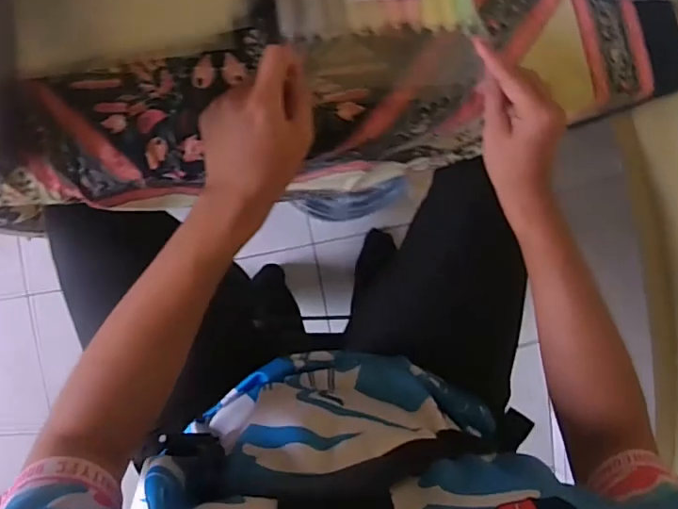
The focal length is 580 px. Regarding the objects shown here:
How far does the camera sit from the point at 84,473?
1.161 ft

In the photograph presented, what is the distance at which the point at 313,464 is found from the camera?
0.37 meters

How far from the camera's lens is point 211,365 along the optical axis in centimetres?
74.8

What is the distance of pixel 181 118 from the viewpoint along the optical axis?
18.34 inches

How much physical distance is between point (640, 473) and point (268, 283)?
762mm

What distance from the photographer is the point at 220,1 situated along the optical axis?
467 millimetres

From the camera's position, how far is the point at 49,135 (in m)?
0.45

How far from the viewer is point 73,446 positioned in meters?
0.37

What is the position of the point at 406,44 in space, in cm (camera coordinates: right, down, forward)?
(6.2, -17.8, 47.5)

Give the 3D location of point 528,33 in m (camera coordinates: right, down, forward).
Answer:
(0.189, -0.202, 0.506)

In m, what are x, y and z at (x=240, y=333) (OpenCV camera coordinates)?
(-0.146, 0.120, 0.865)

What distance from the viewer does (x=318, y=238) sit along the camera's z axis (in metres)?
1.19

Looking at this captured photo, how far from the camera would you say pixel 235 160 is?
0.42 m

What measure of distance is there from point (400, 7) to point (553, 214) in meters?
0.22
